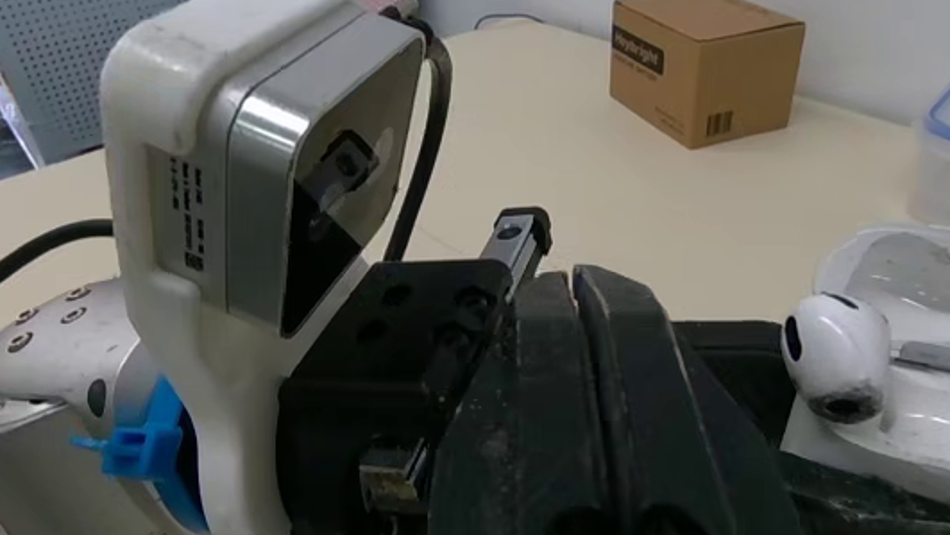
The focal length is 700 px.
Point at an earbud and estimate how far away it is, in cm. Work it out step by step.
Position in the image: (838, 337)
Endpoints: (836, 296), (836, 421)
Span in the image = 421 - 296 = 125 px
True span ≈ 1.8 cm
Depth = focal length · true span / span in the image = 700 · 1.8 / 125 = 10.1 cm
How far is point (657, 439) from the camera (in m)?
0.062
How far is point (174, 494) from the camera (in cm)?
15.8
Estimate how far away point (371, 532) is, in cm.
13.0
